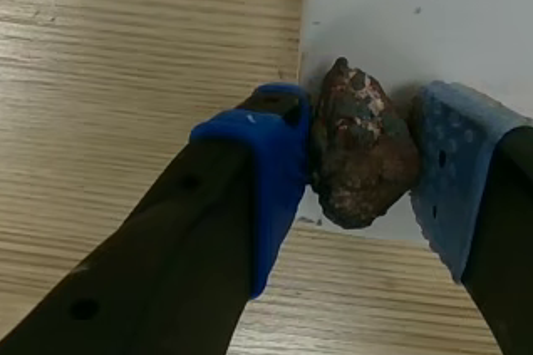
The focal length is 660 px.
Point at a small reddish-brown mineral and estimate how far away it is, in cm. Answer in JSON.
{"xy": [362, 151], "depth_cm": 12.4}
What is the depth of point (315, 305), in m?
0.154
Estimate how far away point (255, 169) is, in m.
0.110
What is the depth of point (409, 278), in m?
0.148
